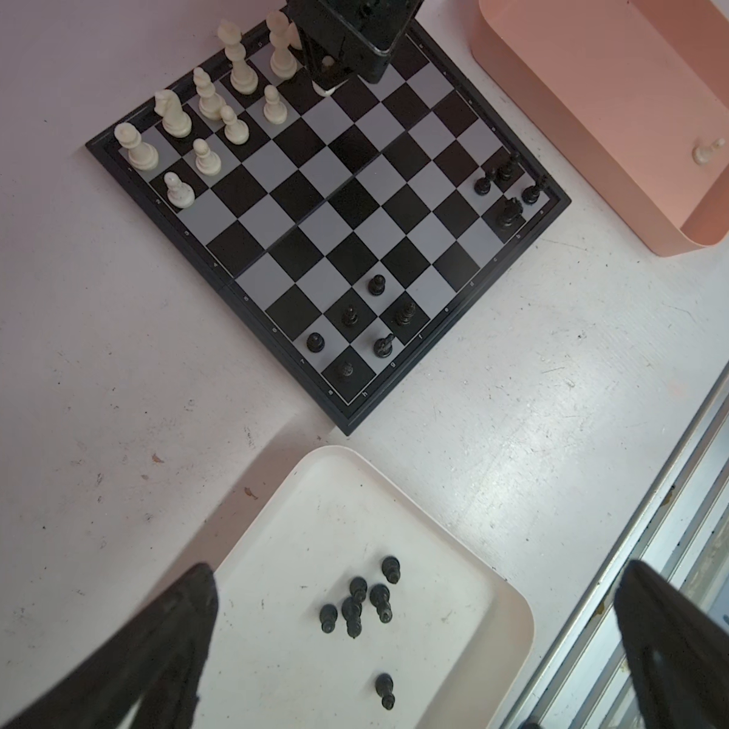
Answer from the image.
how much do we shift the wrist sideways to center the fingers on the chessboard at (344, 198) Laterally, the chessboard lies away from the gripper tips by 0.046 m left.
Which direction and how far sideways to align the fingertips with the white tray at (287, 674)? The lateral move that lines the hand up with the white tray is 0.081 m left.
How far ahead along the tool axis is the chessboard from the TCP? Measured along the approach axis, the fingertips are short of the chessboard by 0.252 m.
